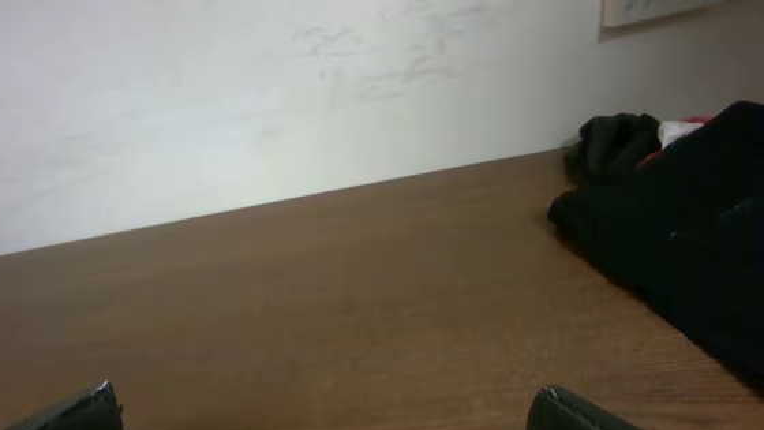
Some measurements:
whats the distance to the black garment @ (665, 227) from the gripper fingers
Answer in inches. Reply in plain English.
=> From the end effector fingertips to the black garment @ (665, 227) it is 15.3 in.
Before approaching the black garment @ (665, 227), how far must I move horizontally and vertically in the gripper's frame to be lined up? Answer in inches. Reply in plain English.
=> The alignment correction needed for the black garment @ (665, 227) in the gripper's own frame is 10.9 in to the right and 2.6 in down.
